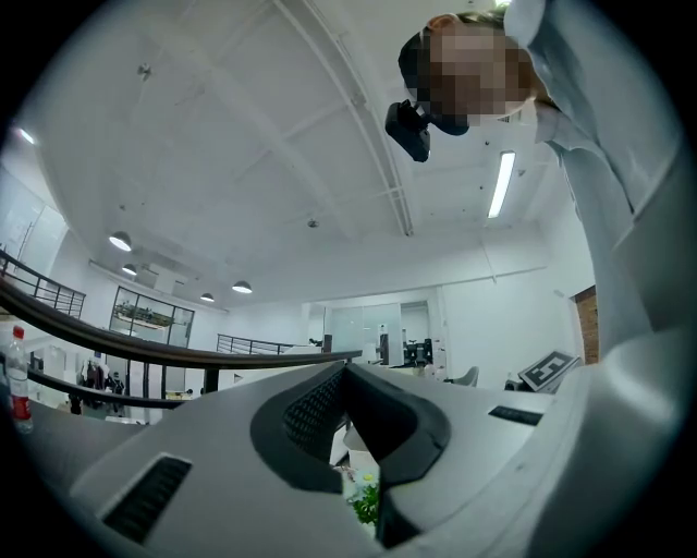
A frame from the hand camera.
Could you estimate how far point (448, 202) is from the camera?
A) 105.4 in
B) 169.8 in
A
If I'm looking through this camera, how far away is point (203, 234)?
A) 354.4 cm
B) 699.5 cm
A
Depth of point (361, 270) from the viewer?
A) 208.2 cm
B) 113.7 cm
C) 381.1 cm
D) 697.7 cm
C
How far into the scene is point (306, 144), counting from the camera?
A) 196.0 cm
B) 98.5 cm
A
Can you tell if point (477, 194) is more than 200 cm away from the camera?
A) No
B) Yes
B
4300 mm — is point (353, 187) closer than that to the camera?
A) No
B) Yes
B
